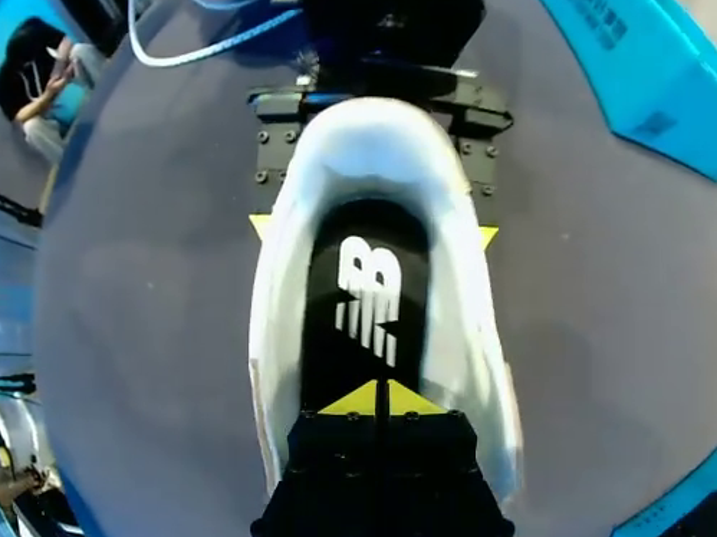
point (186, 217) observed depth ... 8 inches
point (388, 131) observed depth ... 3 inches
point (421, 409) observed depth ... 4 inches
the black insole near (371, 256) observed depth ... 6 inches
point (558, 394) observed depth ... 6 inches
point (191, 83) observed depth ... 9 inches
